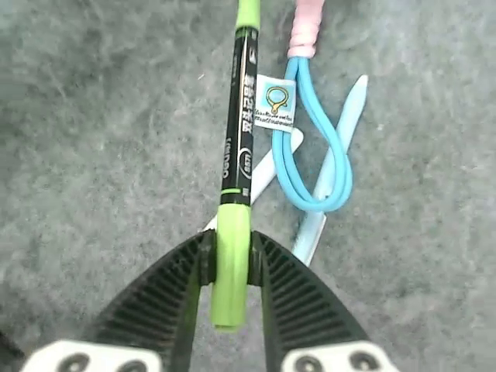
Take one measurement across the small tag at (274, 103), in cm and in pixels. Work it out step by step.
True size ≈ 2.7 cm
Edges: (272, 128), (277, 78)
Apparent size = √((277 - 272)² + (128 - 78)²) = 50 px
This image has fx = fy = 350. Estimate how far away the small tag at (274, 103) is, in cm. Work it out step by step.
Distance from the camera = focal length · true size / apparent size = 350 · 2.7 / 50 = 18.9 cm
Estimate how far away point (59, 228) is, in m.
0.201
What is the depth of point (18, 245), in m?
0.199
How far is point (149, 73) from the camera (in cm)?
19.4
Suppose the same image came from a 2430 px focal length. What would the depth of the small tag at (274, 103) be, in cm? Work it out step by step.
Distance from the camera = focal length · true size / apparent size = 2430 · 2.7 / 50 = 131.2 cm
